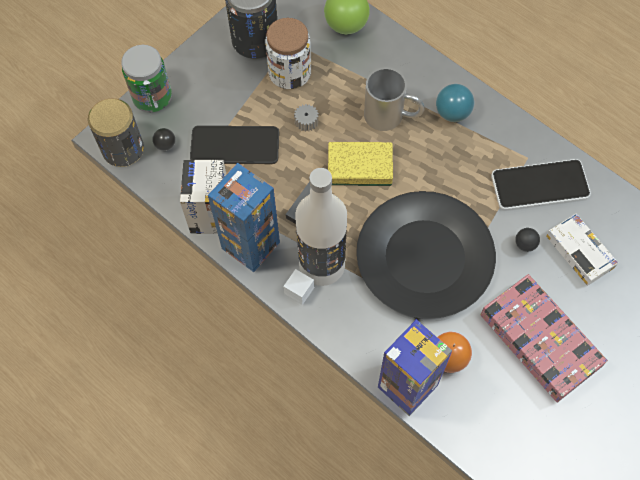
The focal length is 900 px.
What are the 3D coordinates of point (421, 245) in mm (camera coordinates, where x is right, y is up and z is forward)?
(169, -9, 1504)

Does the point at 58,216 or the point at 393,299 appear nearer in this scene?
the point at 393,299

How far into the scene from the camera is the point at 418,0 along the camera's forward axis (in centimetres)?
249.7

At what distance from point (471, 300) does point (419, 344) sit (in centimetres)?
23.4

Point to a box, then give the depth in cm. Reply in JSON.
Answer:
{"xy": [245, 216], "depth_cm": 131.4}

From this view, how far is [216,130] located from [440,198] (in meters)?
0.410

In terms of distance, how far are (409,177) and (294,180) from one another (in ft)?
0.651

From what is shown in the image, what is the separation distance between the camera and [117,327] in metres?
2.109

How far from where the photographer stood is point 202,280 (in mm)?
2157

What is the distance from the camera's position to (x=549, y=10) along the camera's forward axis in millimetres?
2479

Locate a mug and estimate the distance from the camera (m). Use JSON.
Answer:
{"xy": [387, 89], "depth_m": 1.598}

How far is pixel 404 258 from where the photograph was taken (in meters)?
1.494

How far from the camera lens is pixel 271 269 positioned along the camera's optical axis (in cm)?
149.3

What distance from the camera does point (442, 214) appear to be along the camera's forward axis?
1.521 metres

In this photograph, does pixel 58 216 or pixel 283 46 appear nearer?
pixel 283 46

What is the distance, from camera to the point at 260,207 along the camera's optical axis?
1.337 m

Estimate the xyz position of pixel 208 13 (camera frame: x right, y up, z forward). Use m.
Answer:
(-0.306, 0.622, 2.484)

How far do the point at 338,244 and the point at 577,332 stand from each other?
400 mm
